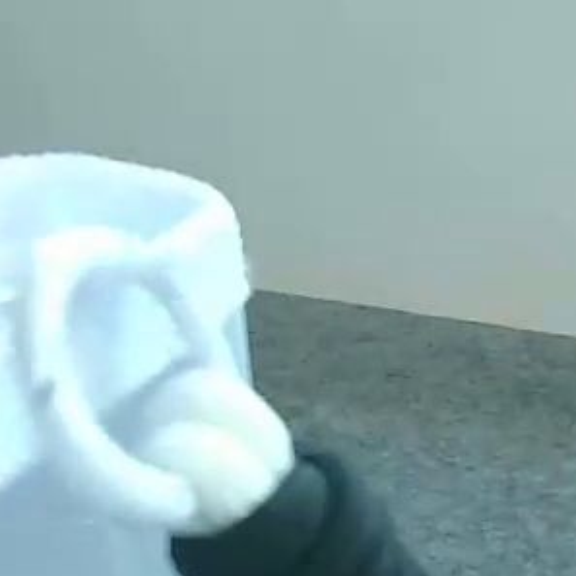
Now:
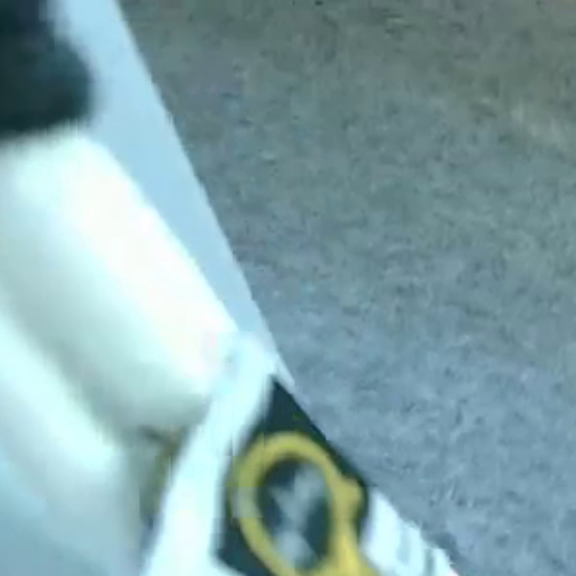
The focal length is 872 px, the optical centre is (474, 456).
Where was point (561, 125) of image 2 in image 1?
[351, 412]
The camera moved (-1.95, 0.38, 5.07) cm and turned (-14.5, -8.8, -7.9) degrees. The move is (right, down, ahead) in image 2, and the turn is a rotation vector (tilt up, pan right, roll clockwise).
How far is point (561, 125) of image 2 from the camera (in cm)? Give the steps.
Match in image 1: (351, 412)
Lens distortion: small
Corrected for the turn = (351, 412) rotated by (14.5, 8.8, 7.9) degrees = (507, 177)
Shift in x = 507 - 561 = -54 px
Pixels from centre = 507 - 474 = 33 px
Depth = (focal length · move right - pixels from centre · move ahead) / shift = (872 · (-1.95) - 33 · 5.07) / (-54) = (-1700.4 - 167.31) / (-54) = -1867.71 / (-54) = 34.6 cm
